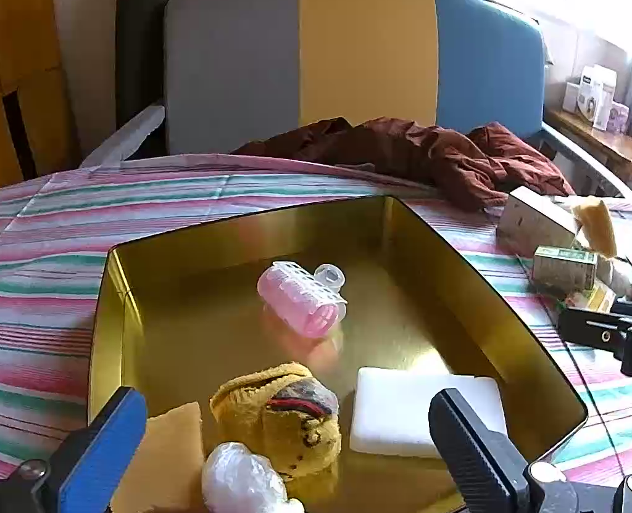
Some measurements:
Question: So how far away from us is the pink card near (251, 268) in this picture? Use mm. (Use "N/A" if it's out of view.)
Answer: N/A

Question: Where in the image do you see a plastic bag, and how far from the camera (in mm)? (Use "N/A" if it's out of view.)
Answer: (261, 506), 139 millimeters

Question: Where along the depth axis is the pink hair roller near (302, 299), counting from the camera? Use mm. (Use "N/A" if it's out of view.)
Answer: 274

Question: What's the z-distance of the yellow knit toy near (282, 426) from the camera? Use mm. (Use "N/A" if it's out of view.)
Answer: 168

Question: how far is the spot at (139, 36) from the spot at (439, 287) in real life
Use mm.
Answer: 1100

